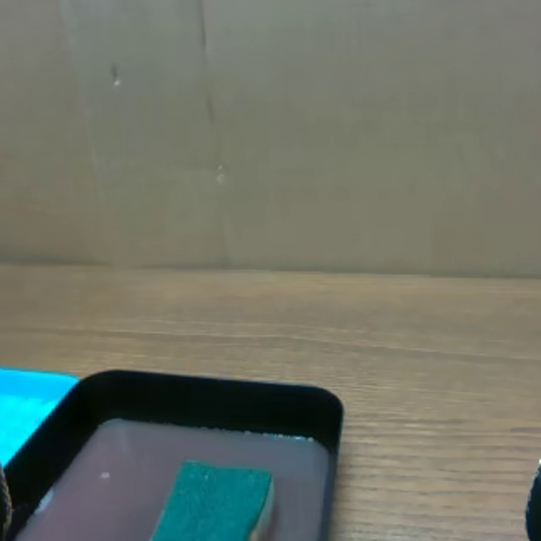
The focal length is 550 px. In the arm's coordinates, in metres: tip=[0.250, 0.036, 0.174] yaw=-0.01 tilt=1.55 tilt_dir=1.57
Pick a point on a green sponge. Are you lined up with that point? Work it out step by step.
Green sponge: at (215, 515)
Going straight down, the gripper lands: below the image
Error right in the image ≈ -0.033 m
Error up in the image ≈ 0.130 m
Image right, in the arm's axes = (cos(yaw), sin(yaw)) = (cos(-0.01), sin(-0.01)) = (1.000, -0.010)
Image up, in the arm's axes = (-sin(yaw), cos(yaw)) = (0.010, 1.000)
Move = error right * image right + error up * image up = -0.033 * (1.000, -0.010) + 0.130 * (0.010, 1.000) = (-0.032, 0.130) m
New position = tip + move = (0.250, 0.036) + (-0.032, 0.130) = (0.218, 0.166) m
Length of the move = sqrt((-0.032)^2 + 0.130^2) = 0.134 m
Lined up (within 0.02 m)? 0.134 >= 0.02, so no
